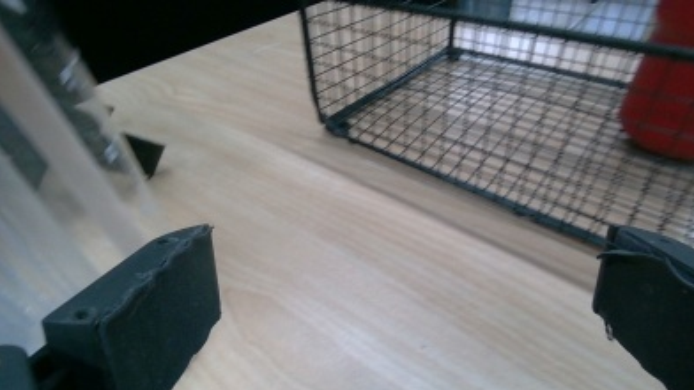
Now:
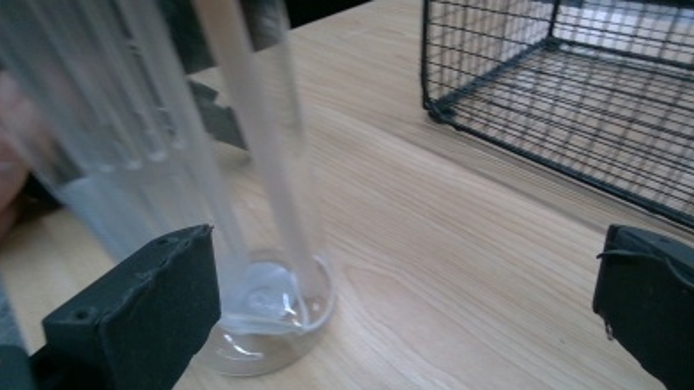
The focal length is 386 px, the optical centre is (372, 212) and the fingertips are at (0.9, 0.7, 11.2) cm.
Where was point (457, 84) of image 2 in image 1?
[357, 97]
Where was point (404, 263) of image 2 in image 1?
[283, 281]
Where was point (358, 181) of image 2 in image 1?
[248, 200]
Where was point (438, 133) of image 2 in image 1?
[334, 147]
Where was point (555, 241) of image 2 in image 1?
[429, 249]
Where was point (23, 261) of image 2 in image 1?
out of view
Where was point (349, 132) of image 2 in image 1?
[247, 150]
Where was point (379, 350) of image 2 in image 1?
[247, 371]
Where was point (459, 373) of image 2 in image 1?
[322, 387]
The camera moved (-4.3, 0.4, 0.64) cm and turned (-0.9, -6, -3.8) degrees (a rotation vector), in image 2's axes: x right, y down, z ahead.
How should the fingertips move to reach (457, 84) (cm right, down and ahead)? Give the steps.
Match in image 1: (357, 97)
Lens distortion: small
Corrected for the turn = (357, 97) rotated by (0.9, 6, 3.8) degrees = (405, 91)
Disparity in x = 405 - 457 = -52 px
Pixels from centre = 405 - 372 = 33 px
Depth = (focal length * move right - pixels from centre * move ahead) / disparity = (386 * (-4.3) - 33 * 0.64) / (-52) = (-1659.8 - 21.12) / (-52) = -1680.92 / (-52) = 32.3 cm
Right of the camera = (x - centre x) * depth / focal length = (457 - 372) * 32.3 / 386 = 7.1 cm
Down from the camera = (y - centre y) * depth / focal length = (84 - 212) * 32.3 / 386 = -10.7 cm
Offset = (right, down, depth) - fingertips = (7.1, -10.7, 32.3) - (0.9, 0.7, 11.2) = (6.2, -11.4, 21.1) cm
Between the fingers? no
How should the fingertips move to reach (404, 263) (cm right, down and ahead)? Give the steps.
Match in image 1: (283, 281)
Lens distortion: small
Corrected for the turn = (283, 281) rotated by (0.9, 6, 3.8) degrees = (321, 269)
Disparity in x = 321 - 404 = -83 px
Pixels from centre = 321 - 372 = -51 px
Depth = (focal length * move right - pixels from centre * move ahead) / disparity = (386 * (-4.3) - (-51) * 0.64) / (-83) = (-1659.8 - (-32.64)) / (-83) = -1627.16 / (-83) = 19.6 cm
Right of the camera = (x - centre x) * depth / focal length = (404 - 372) * 19.6 / 386 = 1.6 cm
Down from the camera = (y - centre y) * depth / focal length = (263 - 212) * 19.6 / 386 = 2.6 cm
Offset = (right, down, depth) - fingertips = (1.6, 2.6, 19.6) - (0.9, 0.7, 11.2) = (0.7, 1.9, 8.4) cm
Between the fingers? no
